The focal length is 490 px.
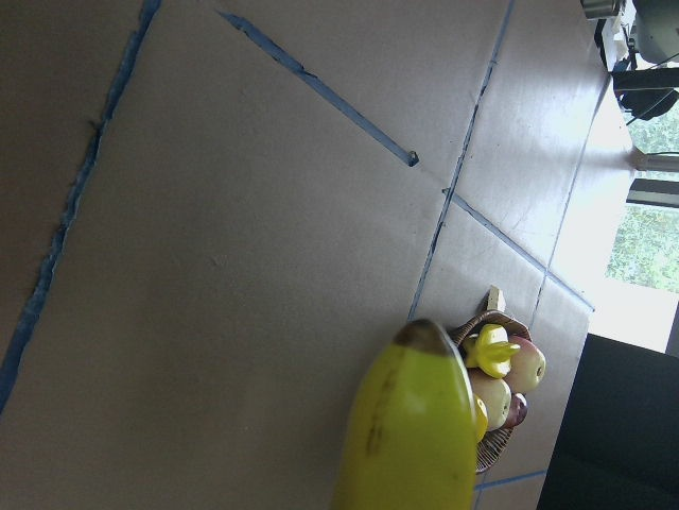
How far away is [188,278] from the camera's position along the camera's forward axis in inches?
13.90

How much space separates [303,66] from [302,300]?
0.647ft

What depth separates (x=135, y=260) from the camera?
12.64 inches

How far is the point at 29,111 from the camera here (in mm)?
262

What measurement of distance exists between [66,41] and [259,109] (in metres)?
0.135

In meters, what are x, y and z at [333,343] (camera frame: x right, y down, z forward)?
(-0.006, 0.085, 0.488)

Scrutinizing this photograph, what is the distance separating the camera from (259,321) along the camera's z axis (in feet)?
1.347

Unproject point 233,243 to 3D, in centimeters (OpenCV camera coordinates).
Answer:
(-8.1, -1.1, 37.6)

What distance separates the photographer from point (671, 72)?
3.211 feet

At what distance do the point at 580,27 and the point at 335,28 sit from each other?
582mm

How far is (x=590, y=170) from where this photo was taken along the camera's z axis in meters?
0.972

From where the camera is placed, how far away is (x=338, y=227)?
1.514 ft

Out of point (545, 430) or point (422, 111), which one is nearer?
point (422, 111)

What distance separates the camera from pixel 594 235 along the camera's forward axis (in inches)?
42.62

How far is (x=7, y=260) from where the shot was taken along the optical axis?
268mm

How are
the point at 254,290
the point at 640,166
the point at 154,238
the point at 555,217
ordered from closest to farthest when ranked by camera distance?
the point at 154,238 < the point at 254,290 < the point at 555,217 < the point at 640,166

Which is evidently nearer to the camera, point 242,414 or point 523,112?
point 242,414

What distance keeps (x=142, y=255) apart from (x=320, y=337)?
20.1 cm

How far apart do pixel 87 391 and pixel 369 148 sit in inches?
12.24

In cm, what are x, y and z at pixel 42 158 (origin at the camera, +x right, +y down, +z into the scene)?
(-16.3, -5.4, 27.1)

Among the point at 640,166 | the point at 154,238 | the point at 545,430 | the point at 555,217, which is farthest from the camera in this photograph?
the point at 640,166

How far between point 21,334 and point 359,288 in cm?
29.9

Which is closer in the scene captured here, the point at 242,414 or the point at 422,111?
the point at 242,414
